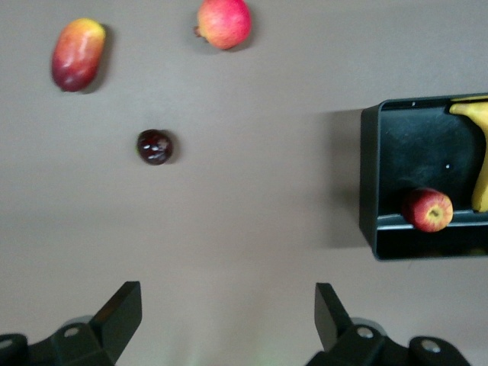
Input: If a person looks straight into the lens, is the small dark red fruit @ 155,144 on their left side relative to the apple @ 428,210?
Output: no
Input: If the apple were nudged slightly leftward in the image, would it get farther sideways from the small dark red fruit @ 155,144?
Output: no
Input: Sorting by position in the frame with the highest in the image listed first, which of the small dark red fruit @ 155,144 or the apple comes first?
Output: the small dark red fruit
